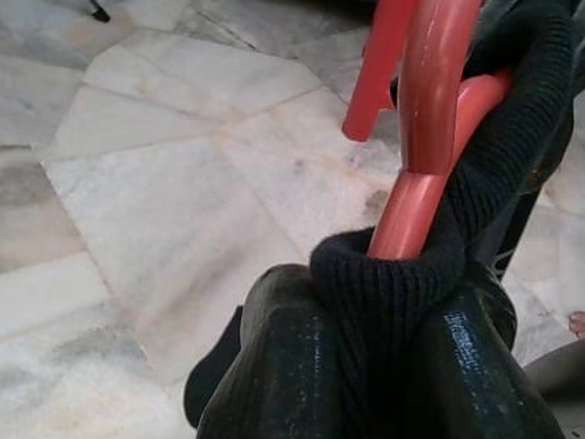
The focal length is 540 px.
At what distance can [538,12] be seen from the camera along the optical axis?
0.100 metres

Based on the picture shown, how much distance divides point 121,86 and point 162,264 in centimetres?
48.5

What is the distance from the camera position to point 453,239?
0.246ft

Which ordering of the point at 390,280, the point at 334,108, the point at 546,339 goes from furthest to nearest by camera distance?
the point at 334,108
the point at 546,339
the point at 390,280

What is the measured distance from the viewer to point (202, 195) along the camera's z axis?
1.048 meters

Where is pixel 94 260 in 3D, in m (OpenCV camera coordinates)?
(-0.349, 0.074, 0.957)

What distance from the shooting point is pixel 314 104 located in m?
1.223

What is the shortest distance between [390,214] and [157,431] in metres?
0.808

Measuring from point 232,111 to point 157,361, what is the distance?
58.3 centimetres

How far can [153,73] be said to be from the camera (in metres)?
1.254

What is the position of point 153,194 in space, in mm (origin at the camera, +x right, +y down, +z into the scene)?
(-266, -46, 1046)

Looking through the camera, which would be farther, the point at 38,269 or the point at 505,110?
the point at 38,269

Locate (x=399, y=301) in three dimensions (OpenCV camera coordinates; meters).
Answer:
(0.014, 0.011, 0.068)

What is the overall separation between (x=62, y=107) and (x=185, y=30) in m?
0.365

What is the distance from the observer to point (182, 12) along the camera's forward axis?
140.1 centimetres

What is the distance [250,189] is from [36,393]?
51.5 centimetres

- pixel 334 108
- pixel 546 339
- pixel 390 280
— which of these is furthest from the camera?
pixel 334 108

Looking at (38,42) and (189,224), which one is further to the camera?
(38,42)

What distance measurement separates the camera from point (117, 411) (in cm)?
80.2

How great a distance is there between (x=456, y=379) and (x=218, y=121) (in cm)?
114.7

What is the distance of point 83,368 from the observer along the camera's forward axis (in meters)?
0.842

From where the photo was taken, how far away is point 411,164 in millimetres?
74

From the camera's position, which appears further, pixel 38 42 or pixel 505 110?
pixel 38 42
